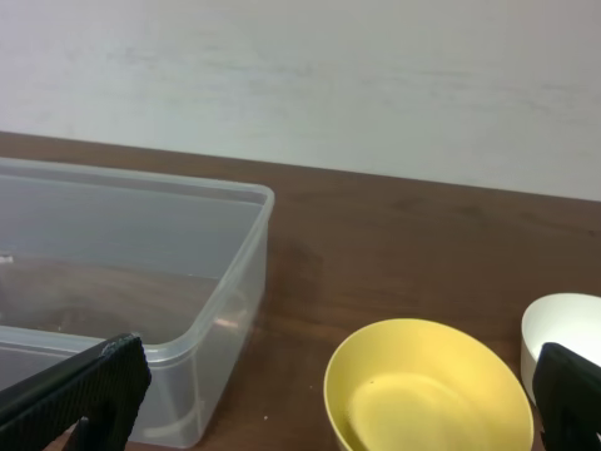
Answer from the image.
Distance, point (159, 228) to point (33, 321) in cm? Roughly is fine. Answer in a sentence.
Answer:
A string stretched from point (159, 228) to point (33, 321) would measure 12 cm.
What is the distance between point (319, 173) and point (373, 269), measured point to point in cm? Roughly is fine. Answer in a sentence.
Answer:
The direct distance between point (319, 173) and point (373, 269) works out to 23 cm.
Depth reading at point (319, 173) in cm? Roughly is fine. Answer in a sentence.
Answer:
The estimated depth of point (319, 173) from the camera is 60 cm.
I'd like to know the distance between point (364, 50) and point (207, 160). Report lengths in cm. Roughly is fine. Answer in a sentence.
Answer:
distance from point (364, 50) to point (207, 160) is roughly 28 cm
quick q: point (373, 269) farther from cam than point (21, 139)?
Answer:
no
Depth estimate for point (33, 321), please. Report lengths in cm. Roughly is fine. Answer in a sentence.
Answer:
The camera sees point (33, 321) at a depth of 35 cm.
